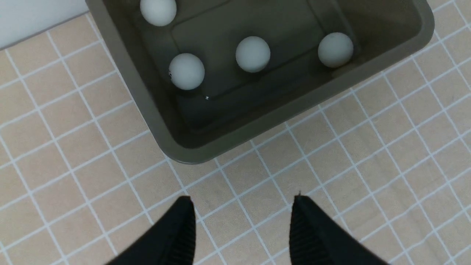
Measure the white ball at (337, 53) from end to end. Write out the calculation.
Real size ≈ 4.0 cm
Edge pixels: (328, 35), (343, 65)
Size in the image = √((343 - 328)² + (65 - 35)²) = 34 px
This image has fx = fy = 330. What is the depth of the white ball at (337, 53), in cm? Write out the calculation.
Depth = focal length × real size / size in the image = 330 × 4.0 / 34 = 38.8 cm
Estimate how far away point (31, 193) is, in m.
0.36
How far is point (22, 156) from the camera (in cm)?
36.5
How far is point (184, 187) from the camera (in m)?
0.38
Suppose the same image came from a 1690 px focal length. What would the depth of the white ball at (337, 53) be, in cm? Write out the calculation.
Depth = focal length × real size / size in the image = 1690 × 4.0 / 34 = 198.8 cm
